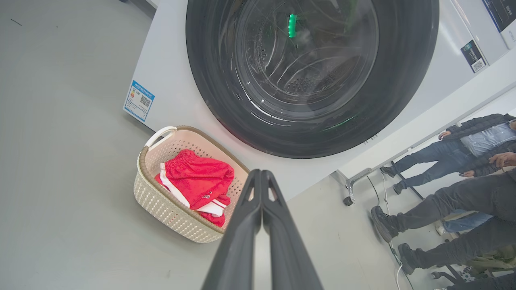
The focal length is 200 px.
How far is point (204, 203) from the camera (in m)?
0.480
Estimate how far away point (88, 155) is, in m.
0.433
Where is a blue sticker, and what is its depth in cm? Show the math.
Pixel: (140, 98)
Edges: (127, 96), (150, 106)
Apparent size = sqrt((150 - 127)**2 + (106 - 96)**2) = 25 px
True size ~ 6.8 cm
Distance from the camera = focal length * true size / apparent size = 200 * 6.8 / 25 = 54.4 cm
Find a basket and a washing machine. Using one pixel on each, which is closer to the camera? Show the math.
Basket: pixel (182, 218), depth ~ 39.4 cm
Washing machine: pixel (300, 77), depth ~ 43.7 cm
Depths: 39.4 < 43.7
Closer to the camera: basket
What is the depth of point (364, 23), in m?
0.330
